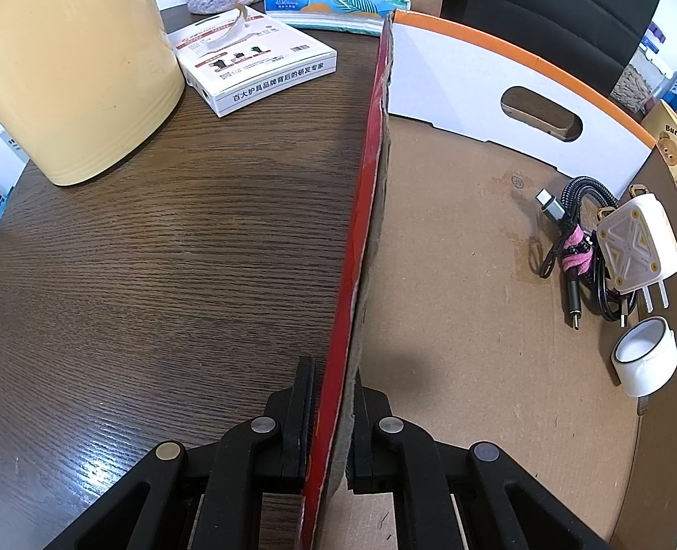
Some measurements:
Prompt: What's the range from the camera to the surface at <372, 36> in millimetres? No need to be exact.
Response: 225

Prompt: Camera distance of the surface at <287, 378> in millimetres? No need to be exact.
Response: 125

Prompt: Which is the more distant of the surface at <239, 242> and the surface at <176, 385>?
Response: surface at <239, 242>

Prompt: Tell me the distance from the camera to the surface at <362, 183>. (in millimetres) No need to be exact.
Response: 79

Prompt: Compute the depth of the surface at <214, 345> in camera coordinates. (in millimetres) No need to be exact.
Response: 127

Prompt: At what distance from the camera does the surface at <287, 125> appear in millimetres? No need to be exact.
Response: 174

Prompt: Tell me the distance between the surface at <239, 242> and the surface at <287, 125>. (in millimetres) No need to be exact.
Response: 83

